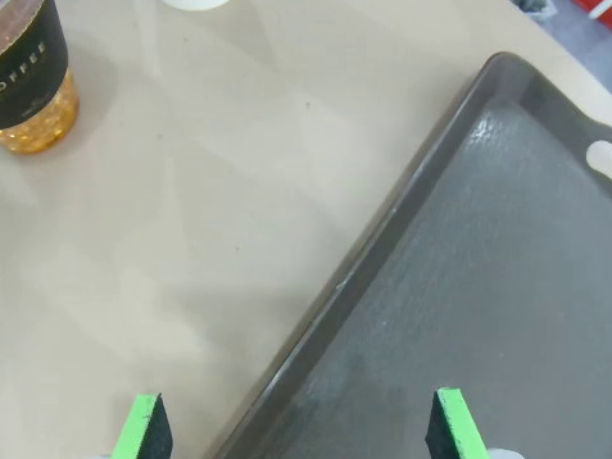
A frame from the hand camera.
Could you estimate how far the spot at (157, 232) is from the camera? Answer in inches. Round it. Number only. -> 10
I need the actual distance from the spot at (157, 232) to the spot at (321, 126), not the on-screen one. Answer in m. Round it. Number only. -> 0.11
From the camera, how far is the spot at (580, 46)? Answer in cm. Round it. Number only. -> 160
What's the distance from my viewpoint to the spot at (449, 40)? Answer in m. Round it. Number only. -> 0.31
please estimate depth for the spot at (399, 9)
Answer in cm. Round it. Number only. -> 31
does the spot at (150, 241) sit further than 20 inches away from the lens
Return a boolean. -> false
